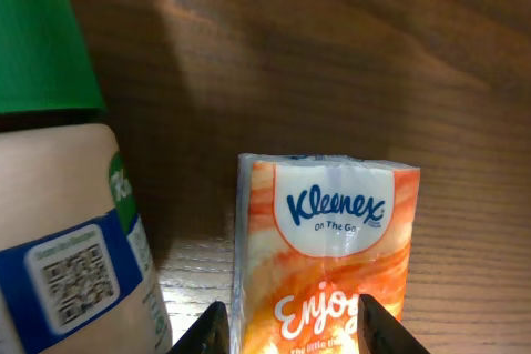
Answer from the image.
In order to be centred horizontally, the green lid near <11, 57> would have to be shifted to the right.
Given the location of the green lid near <11, 57>, the move that brings the jar near <52, 323> there in camera terms is 1 centimeter to the left, 4 centimeters up and 0 centimeters back.
